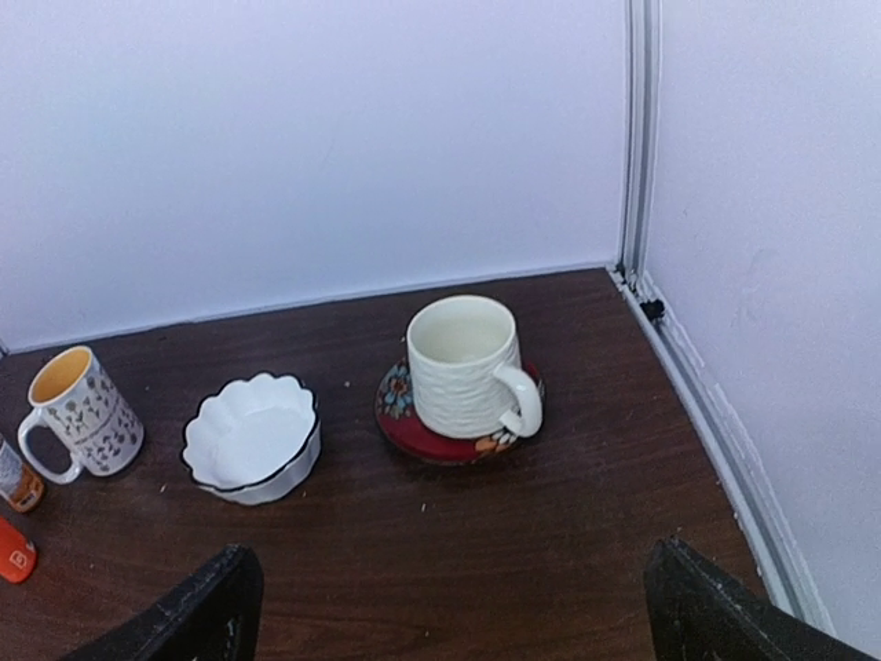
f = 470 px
In comparison with the ribbed white mug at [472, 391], is the small white bowl at [252, 441] positioned left or right in the photo?
left
if the fingers only open to 20cm, is the ribbed white mug too wide for them? Reply YES or NO.
NO
